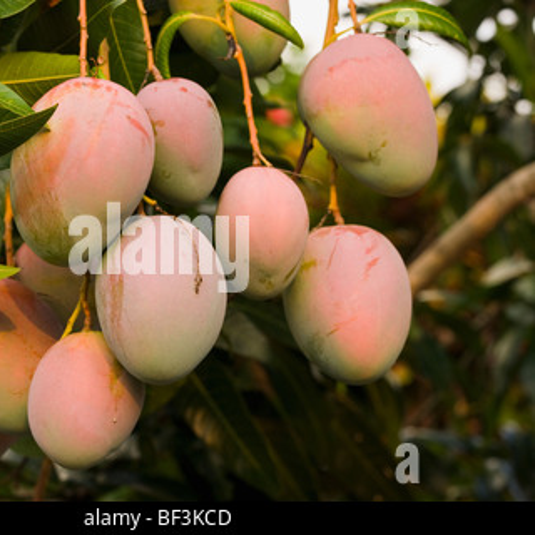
<question>is the pink and green mango at [81, 166] closer than 2000 mm to the camera
(yes/no)</question>
<answer>yes</answer>
<question>What is the depth value of the mango cluster in millimeters? Number only.</question>
<answer>803</answer>
<question>Say the depth of pixel [326, 104]. (Unit: millimeters) Number only.</question>
<answer>876</answer>
<question>Determine the distance from the mango cluster at [171, 256] to pixel [2, 305]. (Unit: millimeters) Number only.</question>
<answer>152</answer>
<question>the camera and pixel [164, 163] less than 400 mm apart? (yes/no)</question>
<answer>no</answer>
<question>Is the separation between pixel [213, 275] and the camera under 2000 mm? (yes/no)</question>
<answer>yes</answer>
<question>what depth is pixel [2, 305] at
(Unit: millimeters) Number only.</question>
<answer>898</answer>
